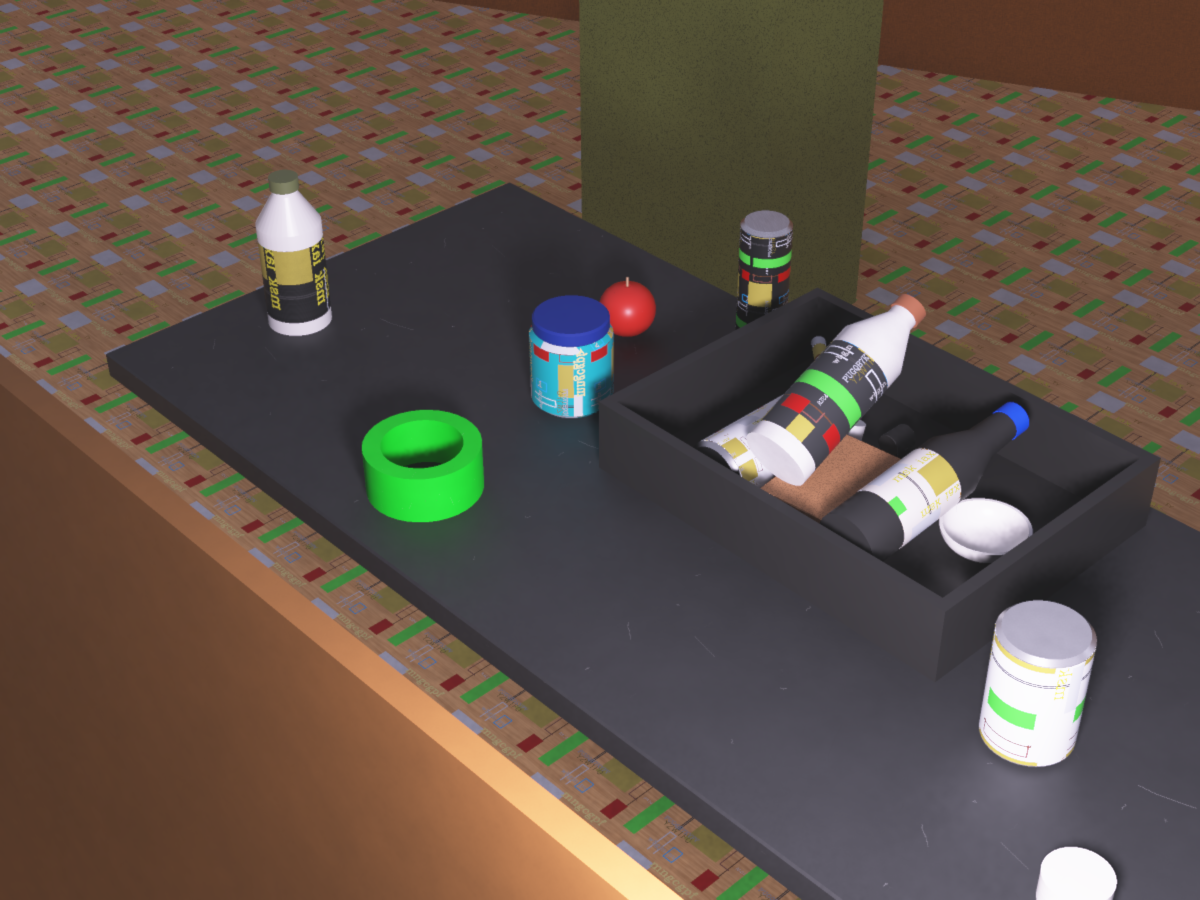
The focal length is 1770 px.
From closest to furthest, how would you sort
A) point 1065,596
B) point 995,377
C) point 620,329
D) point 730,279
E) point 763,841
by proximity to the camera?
1. point 763,841
2. point 1065,596
3. point 995,377
4. point 620,329
5. point 730,279

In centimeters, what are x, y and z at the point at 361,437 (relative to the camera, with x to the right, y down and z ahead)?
(-23.0, -1.2, 170.8)

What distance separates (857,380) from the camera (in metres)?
1.548

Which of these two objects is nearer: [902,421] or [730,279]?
[902,421]

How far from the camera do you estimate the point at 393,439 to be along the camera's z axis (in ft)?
5.392

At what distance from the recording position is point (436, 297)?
1.921 metres

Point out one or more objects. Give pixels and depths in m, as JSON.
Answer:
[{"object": "jar", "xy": [571, 356], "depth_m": 1.684}]

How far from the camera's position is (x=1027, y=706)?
131.3cm

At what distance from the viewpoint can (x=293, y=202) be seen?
1.791m

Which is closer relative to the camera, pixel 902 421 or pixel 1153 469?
pixel 1153 469

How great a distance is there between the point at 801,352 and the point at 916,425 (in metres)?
0.151

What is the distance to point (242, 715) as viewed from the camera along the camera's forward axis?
119.8cm

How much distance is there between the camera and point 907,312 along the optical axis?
159.3 cm

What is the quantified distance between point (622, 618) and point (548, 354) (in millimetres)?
313

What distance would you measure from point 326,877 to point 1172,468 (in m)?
2.388

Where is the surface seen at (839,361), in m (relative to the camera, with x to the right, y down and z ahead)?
(0.210, -0.078, 1.554)

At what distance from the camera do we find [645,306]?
5.984ft

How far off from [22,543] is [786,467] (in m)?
0.640
